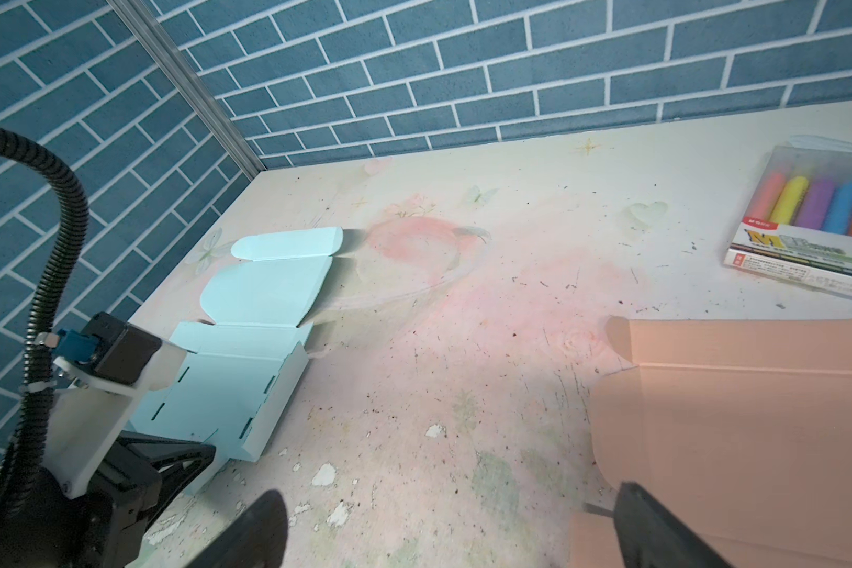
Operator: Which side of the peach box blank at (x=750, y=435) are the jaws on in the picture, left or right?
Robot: left
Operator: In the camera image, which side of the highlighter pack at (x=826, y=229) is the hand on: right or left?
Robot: left
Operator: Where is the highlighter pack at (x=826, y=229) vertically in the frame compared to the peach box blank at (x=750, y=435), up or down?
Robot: up
